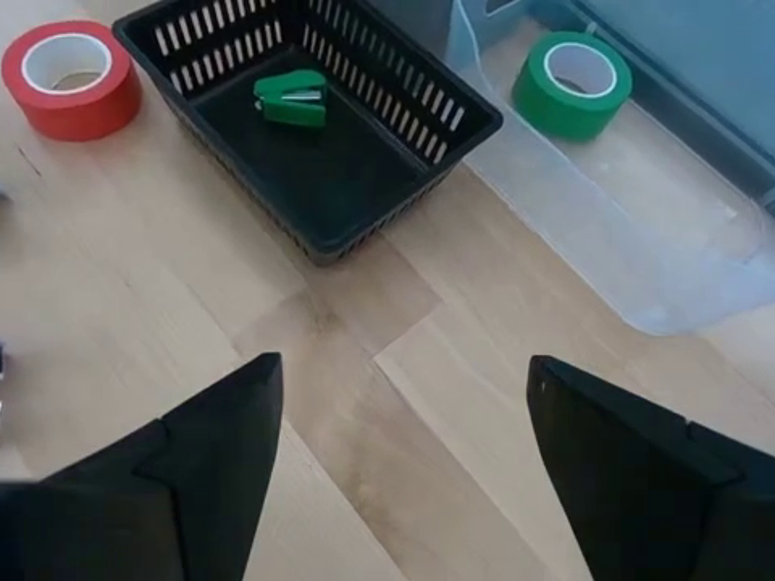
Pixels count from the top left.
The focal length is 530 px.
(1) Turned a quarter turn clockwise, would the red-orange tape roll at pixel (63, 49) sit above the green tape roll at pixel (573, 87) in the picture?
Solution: Yes.
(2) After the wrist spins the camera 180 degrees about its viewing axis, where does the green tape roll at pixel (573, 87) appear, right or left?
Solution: Left.
